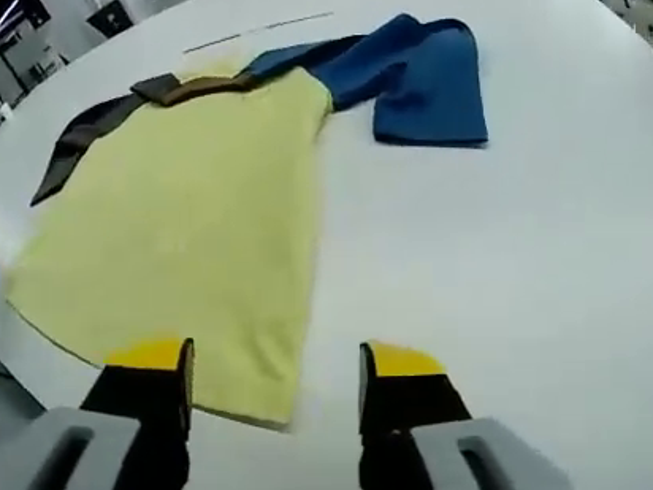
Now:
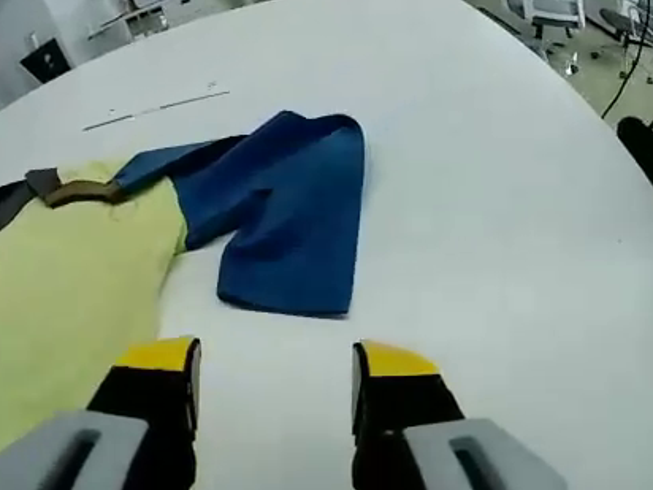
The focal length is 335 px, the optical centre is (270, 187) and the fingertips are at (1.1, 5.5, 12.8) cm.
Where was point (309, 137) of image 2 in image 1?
[426, 33]
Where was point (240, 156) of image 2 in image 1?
[365, 47]
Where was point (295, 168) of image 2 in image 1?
[419, 54]
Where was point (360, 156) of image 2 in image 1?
[473, 46]
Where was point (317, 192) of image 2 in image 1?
[442, 68]
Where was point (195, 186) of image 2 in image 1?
[329, 69]
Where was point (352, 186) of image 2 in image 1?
[469, 66]
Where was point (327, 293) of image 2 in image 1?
[469, 129]
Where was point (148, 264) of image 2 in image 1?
[298, 123]
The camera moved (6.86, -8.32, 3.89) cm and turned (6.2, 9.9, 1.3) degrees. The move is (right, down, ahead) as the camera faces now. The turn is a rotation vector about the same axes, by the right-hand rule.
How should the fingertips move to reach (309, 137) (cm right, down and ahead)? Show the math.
Match in image 1: (426, 33)
Lens distortion: too large to triangulate
Depth by eye ≈ 28.7 cm
Right of the camera = (x − centre x) × depth / focal length = (309 − 270) × 28.7 / 335 = 3.3 cm
Down from the camera = (y − centre y) × depth / focal length = (137 − 187) × 28.7 / 335 = -4.3 cm
Offset = (right, down, depth) − fingertips = (3.3, -4.3, 28.7) − (1.1, 5.5, 12.8) = (2.2, -9.8, 15.9) cm
Would the fingertips close on that exact spot? no
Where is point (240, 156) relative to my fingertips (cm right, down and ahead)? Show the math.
Match in image 1: (365, 47)
Lens distortion: too large to triangulate
Depth by eye ≈ 29.7 cm
Right of the camera = (x − centre x) × depth / focal length = (240 − 270) × 29.7 / 335 = -2.7 cm
Down from the camera = (y − centre y) × depth / focal length = (156 − 187) × 29.7 / 335 = -2.7 cm
Offset = (right, down, depth) − fingertips = (-2.7, -2.7, 29.7) − (1.1, 5.5, 12.8) = (-3.8, -8.2, 16.9) cm
Would the fingertips close on that exact spot? no
